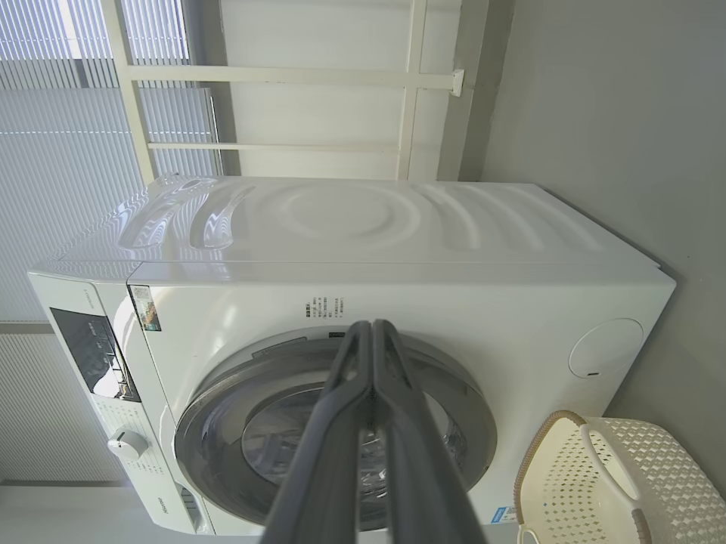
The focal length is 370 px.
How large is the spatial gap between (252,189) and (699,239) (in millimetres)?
642

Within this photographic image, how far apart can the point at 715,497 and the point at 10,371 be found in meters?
2.126

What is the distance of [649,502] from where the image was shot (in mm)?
367

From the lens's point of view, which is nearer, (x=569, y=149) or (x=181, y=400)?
(x=181, y=400)

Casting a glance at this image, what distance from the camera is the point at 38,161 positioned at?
106.6cm

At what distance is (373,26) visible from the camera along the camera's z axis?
3.150 feet

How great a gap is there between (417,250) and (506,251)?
0.117 meters

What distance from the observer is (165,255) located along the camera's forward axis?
445mm

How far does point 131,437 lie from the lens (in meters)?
0.533

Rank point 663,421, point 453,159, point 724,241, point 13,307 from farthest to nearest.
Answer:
point 13,307, point 453,159, point 663,421, point 724,241

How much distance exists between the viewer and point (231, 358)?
44.3cm

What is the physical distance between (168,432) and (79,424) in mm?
1540

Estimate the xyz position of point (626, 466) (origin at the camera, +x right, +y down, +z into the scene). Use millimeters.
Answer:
(294, 217, 397)

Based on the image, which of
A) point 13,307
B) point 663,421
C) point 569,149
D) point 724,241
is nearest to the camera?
point 724,241

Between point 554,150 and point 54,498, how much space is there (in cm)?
260.9

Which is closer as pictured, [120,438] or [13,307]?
[120,438]

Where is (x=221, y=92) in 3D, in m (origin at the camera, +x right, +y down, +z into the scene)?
(-0.389, -0.496, 1.000)

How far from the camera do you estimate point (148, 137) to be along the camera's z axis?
0.958 m

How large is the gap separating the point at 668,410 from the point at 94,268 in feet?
2.450

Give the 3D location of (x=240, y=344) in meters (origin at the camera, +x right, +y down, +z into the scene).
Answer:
(-0.148, 0.089, 0.447)

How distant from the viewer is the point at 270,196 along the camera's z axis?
612 millimetres

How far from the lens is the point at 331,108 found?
1027 millimetres

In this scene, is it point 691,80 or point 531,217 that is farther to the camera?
point 531,217
